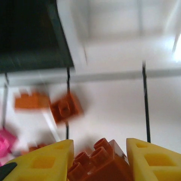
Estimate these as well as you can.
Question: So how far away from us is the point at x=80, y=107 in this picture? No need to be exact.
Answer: 18 centimeters

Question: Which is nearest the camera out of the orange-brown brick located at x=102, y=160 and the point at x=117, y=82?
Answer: The orange-brown brick located at x=102, y=160

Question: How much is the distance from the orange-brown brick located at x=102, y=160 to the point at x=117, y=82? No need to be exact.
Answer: 12 centimeters

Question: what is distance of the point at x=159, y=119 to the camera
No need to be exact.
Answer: 17 centimeters

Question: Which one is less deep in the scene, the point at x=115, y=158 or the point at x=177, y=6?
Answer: The point at x=115, y=158

